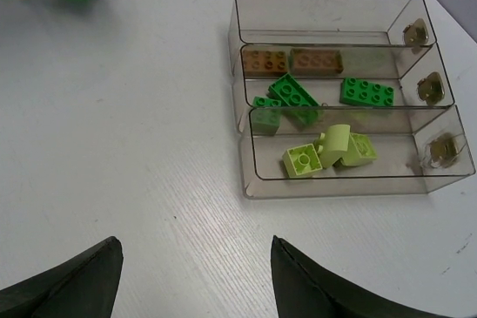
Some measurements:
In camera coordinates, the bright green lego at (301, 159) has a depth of 0.385 m.
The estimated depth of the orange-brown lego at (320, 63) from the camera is 0.424 m.
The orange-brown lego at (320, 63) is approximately 0.029 m in width.
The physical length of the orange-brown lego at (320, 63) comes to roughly 0.065 m.
